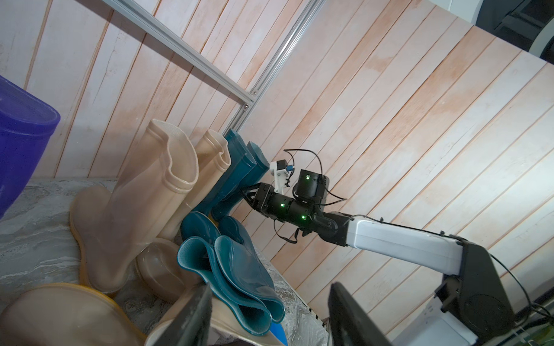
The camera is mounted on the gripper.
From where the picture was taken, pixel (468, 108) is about sixty-two centimetres away.
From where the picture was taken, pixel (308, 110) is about seventy-six centimetres away.
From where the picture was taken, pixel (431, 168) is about sixty-four centimetres away.
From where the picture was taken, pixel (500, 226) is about fifty-nine centimetres away.
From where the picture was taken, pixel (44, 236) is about thirty-three centimetres away.
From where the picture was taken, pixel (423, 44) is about sixty-five centimetres away.
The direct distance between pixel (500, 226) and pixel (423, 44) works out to fifty-five centimetres.
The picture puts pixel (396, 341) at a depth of forty-one centimetres.
